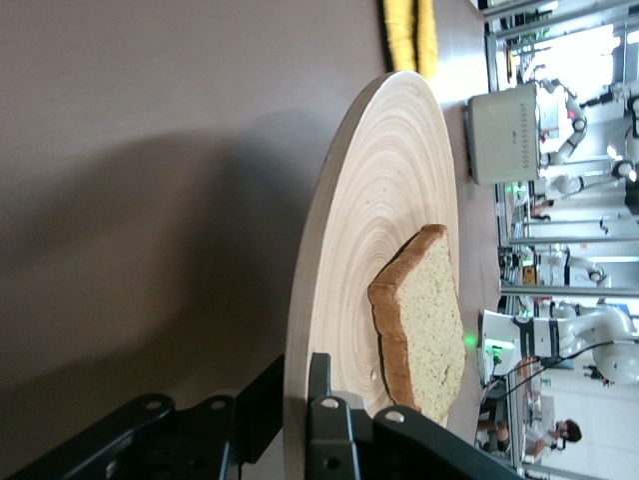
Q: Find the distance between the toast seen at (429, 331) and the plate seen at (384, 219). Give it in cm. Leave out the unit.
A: 9.6
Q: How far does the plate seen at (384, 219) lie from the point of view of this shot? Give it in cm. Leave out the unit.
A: 26.2
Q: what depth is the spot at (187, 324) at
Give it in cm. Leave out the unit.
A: 21.1
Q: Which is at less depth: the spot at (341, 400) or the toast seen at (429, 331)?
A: spot at (341, 400)
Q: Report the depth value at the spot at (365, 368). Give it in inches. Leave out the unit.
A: 10.0
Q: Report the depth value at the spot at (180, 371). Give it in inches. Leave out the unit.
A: 8.1
